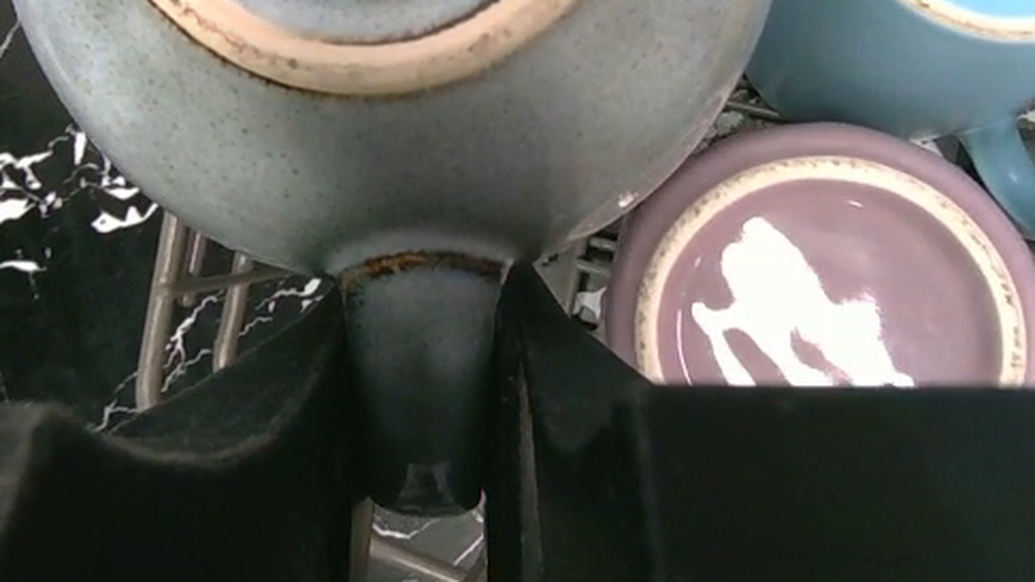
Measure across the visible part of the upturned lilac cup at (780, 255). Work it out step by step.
True size ≈ 7.6 cm
Endpoints: (615, 257), (1031, 253)
Size in pixels = √((1031 - 615)² + (257 - 253)²) = 416 px
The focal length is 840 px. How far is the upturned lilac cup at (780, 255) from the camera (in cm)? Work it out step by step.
Distance from the camera = focal length × true size / size in pixels = 840 × 7.6 / 416 = 15.3 cm
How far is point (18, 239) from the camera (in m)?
0.335
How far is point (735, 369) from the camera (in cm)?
16.2
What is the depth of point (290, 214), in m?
0.092
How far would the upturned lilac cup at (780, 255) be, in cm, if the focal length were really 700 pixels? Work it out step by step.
Distance from the camera = focal length × true size / size in pixels = 700 × 7.6 / 416 = 12.8 cm
